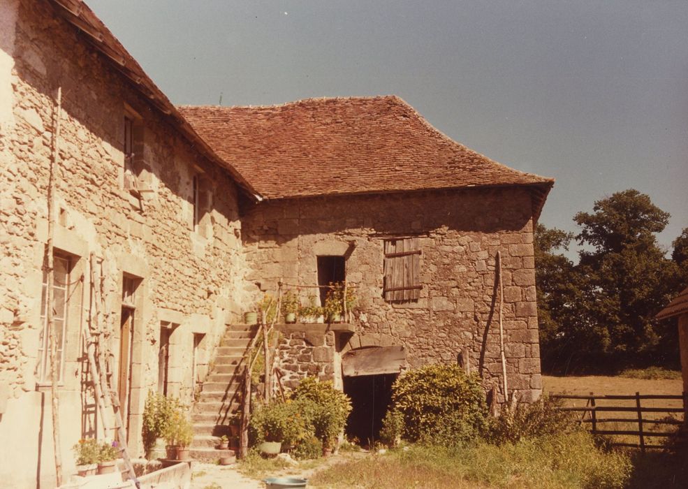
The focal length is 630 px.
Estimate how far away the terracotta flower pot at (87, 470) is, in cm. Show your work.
Edges: (77, 472), (97, 469)
Actual span: about 23.2 cm
Apparent span = sqrt((97 - 77)^2 + (472 - 469)^2) = 20 px
Depth = focal length * actual span / apparent span = 630 * 23.2 / 20 = 730.8 cm
